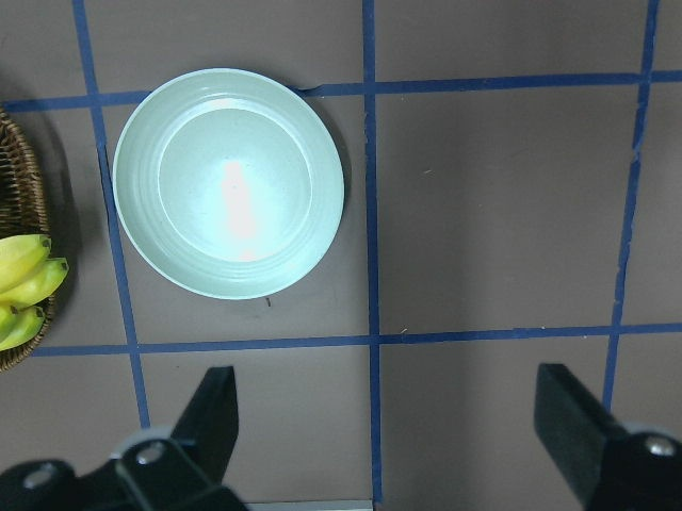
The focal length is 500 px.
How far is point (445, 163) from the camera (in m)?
0.447
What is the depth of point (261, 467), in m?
0.531
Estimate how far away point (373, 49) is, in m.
0.421
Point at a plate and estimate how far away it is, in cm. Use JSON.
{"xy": [228, 176], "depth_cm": 44.0}
